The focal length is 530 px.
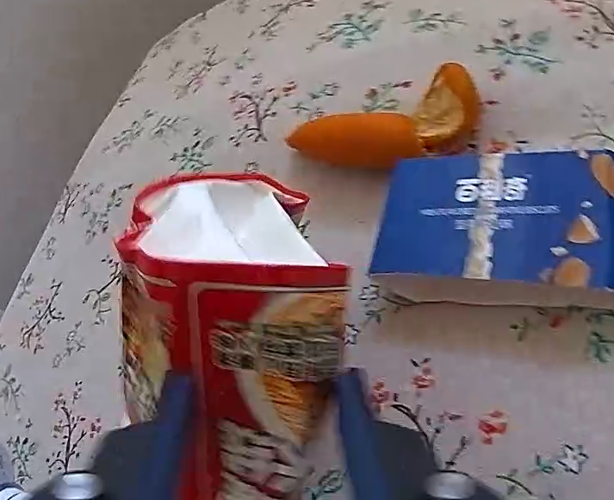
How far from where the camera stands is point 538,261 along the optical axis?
164 mm

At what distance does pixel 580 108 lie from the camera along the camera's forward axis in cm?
20.0

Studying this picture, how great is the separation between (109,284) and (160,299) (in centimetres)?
21.5

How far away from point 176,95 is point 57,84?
0.847 feet

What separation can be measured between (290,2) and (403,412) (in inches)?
11.70

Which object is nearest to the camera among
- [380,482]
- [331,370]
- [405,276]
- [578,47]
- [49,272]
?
[380,482]

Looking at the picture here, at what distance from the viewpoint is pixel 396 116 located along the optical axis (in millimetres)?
228

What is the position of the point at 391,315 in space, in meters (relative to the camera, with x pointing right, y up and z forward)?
(0.033, -0.025, 0.203)

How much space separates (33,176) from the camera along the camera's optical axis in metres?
0.534

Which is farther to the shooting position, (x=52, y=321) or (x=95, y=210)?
(x=95, y=210)

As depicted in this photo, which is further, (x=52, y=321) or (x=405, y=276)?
(x=52, y=321)

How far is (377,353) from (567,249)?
0.080 meters

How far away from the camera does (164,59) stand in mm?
452

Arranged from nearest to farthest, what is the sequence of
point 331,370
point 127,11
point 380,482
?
1. point 380,482
2. point 331,370
3. point 127,11

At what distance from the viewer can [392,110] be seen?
25.0 centimetres

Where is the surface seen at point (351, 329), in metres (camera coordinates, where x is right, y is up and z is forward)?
(0.018, -0.032, 0.210)

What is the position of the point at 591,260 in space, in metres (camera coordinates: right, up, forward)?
(0.092, -0.003, 0.154)

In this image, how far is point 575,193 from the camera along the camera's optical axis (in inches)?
6.57

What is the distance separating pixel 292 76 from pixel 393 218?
0.142m

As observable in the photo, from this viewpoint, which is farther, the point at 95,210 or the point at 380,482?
the point at 95,210

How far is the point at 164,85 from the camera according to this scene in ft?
1.371

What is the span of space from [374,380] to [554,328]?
69mm

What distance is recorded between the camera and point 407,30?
0.900 feet
